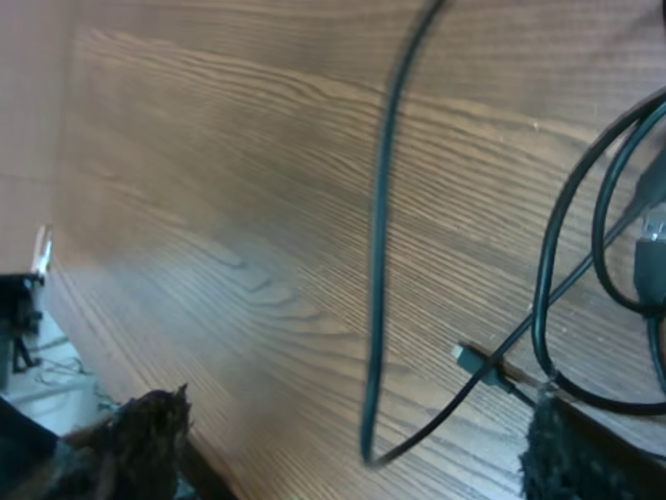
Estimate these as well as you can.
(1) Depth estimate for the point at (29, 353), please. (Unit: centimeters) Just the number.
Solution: 350.1
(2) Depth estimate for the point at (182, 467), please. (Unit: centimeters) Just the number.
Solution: 44.0
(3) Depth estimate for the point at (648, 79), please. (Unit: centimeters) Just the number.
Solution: 20.2
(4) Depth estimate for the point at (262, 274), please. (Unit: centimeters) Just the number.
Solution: 39.2
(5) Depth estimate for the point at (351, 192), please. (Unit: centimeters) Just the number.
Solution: 32.4
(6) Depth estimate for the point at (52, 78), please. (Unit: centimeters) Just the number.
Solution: 67.2
